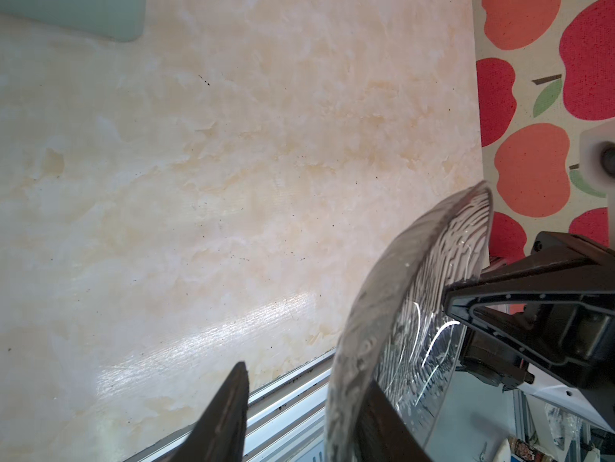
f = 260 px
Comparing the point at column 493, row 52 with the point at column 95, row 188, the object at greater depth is the point at column 493, row 52.
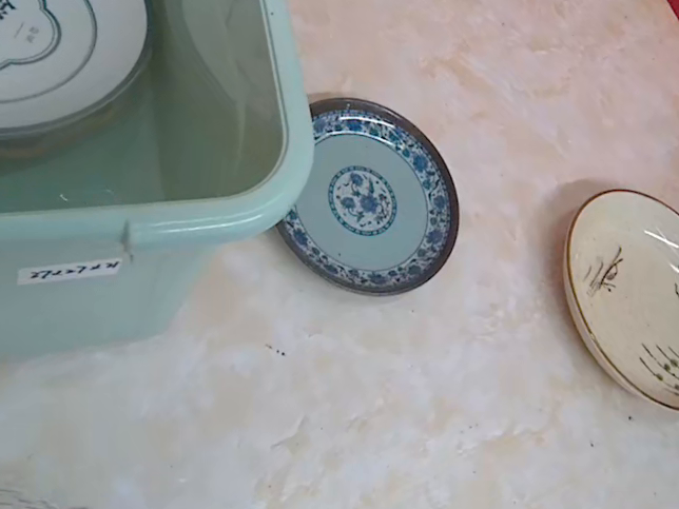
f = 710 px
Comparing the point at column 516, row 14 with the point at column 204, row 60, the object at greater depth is the point at column 516, row 14.
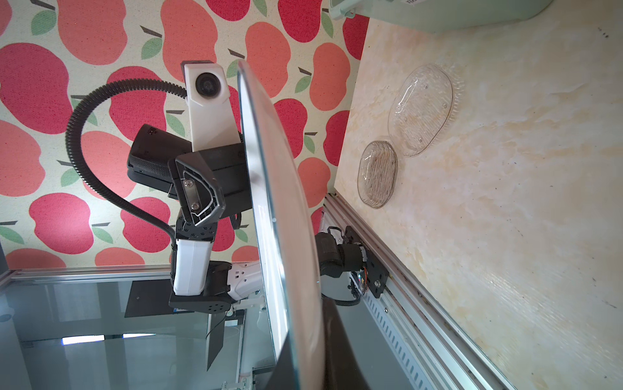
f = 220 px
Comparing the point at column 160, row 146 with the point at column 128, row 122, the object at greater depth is the point at column 128, row 122.
